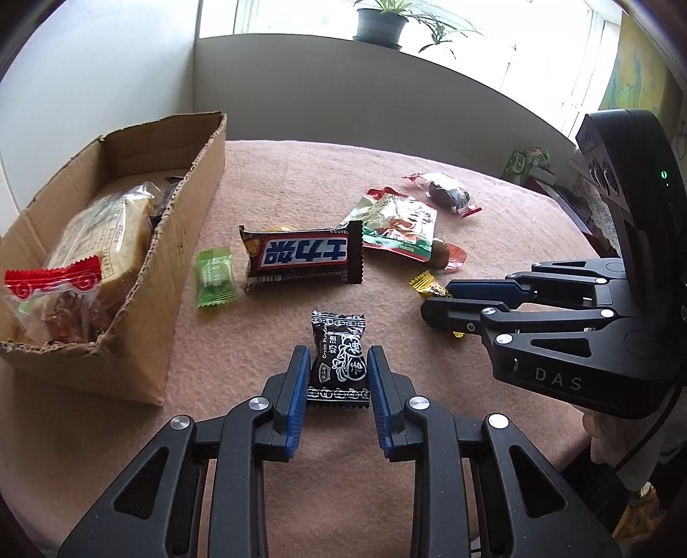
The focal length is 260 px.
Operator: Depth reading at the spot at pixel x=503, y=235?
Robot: 10.2 inches
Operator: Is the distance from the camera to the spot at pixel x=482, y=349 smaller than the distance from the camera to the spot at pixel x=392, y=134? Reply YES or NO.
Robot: YES
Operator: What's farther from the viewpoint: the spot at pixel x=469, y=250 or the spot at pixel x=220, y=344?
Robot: the spot at pixel x=469, y=250
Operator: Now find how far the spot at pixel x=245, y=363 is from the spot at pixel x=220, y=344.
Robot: 0.7 inches
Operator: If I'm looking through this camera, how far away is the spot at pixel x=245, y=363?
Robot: 4.8 inches
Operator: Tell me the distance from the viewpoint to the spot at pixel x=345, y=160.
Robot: 11.5 inches
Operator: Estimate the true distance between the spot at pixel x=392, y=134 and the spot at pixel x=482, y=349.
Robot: 29.3 inches
